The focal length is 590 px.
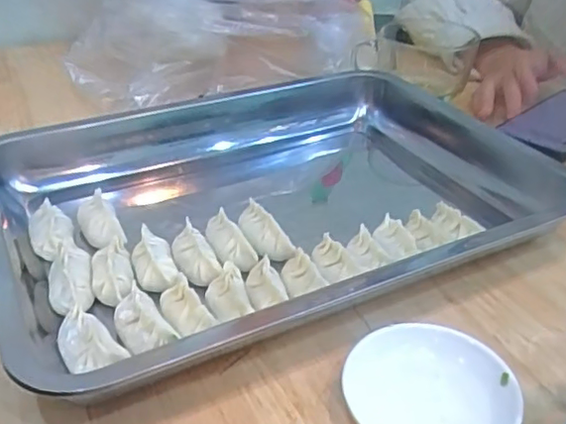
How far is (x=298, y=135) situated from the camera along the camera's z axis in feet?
1.861

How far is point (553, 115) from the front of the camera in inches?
23.33

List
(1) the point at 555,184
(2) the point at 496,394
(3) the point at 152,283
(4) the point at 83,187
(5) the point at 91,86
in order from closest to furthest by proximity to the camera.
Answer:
(2) the point at 496,394 → (3) the point at 152,283 → (1) the point at 555,184 → (4) the point at 83,187 → (5) the point at 91,86

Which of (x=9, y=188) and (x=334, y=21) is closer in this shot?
(x=9, y=188)

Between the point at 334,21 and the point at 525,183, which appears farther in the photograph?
the point at 334,21

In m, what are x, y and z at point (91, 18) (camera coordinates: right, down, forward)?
(-0.197, -0.199, 0.613)

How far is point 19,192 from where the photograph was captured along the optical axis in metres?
0.467

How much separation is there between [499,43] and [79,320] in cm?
55.1

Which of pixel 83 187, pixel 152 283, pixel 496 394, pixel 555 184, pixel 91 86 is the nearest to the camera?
pixel 496 394

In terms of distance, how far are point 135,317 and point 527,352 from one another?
22.7cm

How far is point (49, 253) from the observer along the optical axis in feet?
1.322

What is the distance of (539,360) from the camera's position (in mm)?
337

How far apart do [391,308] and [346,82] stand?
29.1 cm

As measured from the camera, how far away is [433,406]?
0.991 ft

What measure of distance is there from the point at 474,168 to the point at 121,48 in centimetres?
35.7

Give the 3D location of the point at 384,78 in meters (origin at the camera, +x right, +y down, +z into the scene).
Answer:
(0.102, -0.135, 0.597)

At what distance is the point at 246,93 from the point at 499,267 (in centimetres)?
27.9

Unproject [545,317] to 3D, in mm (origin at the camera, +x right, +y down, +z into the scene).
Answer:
(165, 66, 369)

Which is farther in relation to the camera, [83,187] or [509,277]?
[83,187]

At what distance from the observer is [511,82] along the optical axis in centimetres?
58.2

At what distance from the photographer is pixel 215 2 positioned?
572 millimetres

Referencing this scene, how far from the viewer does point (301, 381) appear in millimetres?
324

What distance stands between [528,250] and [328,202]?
36.1 cm
